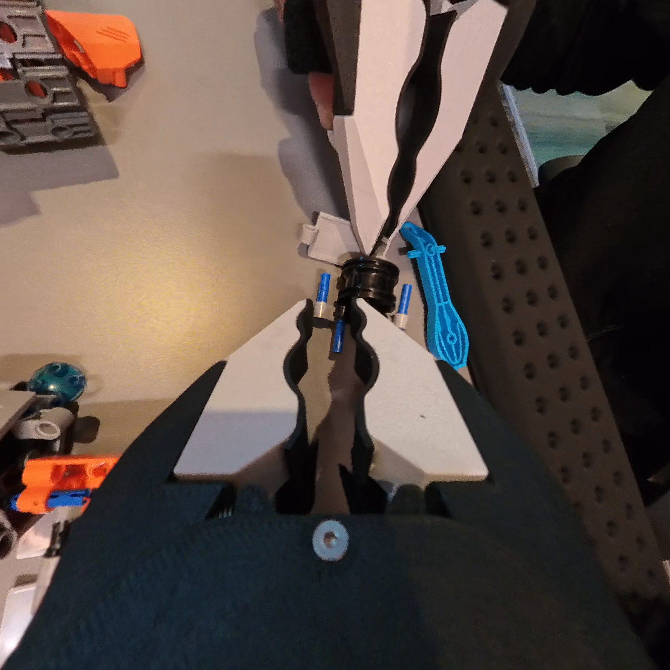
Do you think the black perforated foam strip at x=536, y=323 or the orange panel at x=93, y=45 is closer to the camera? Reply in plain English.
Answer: The orange panel is nearer the lens.
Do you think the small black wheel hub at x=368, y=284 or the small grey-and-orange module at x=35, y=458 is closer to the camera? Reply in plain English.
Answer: The small grey-and-orange module is nearer the lens.
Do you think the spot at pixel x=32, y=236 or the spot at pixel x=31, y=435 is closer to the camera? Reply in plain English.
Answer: The spot at pixel x=31, y=435 is nearer the lens.
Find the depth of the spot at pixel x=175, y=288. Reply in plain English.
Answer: Around 136 millimetres.
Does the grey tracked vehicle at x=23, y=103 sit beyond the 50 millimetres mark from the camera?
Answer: yes
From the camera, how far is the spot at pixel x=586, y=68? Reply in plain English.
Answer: It's roughly 284 millimetres from the lens.
